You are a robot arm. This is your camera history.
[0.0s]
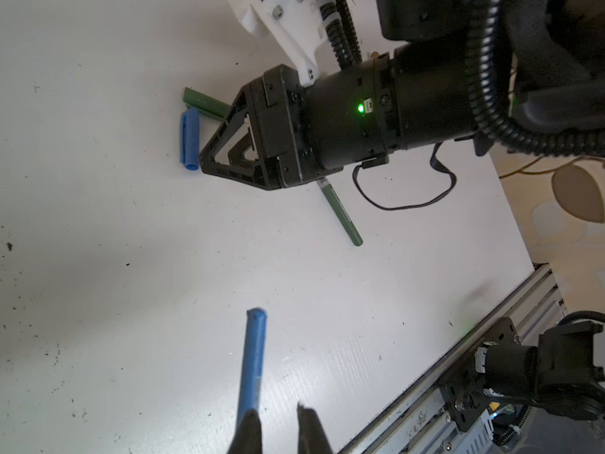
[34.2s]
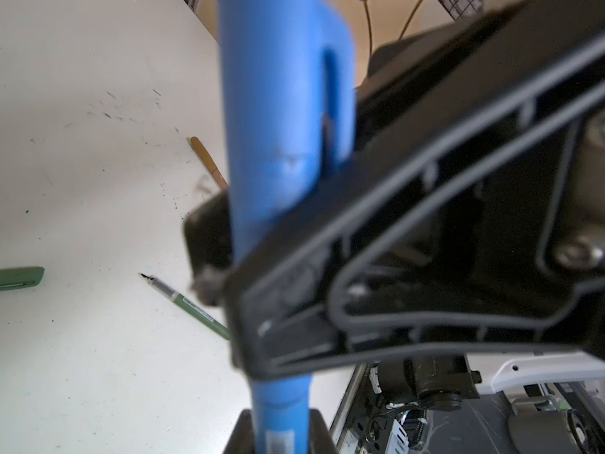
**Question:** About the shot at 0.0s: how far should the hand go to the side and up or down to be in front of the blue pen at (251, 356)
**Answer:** 0.4 in to the left, 0.3 in up

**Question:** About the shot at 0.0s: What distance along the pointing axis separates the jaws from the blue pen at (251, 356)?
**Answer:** About 0.9 in

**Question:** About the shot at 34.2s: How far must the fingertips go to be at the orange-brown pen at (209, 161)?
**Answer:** About 16.2 in

